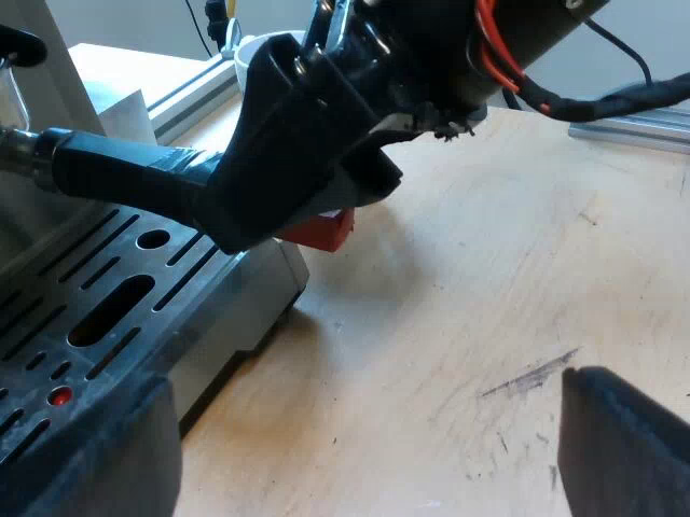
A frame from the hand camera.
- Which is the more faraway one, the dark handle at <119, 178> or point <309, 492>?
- Point <309, 492>
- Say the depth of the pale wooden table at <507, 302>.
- 40.7 centimetres
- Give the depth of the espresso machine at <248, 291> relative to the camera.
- 35.7 centimetres
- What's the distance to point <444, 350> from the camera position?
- 37.9 centimetres
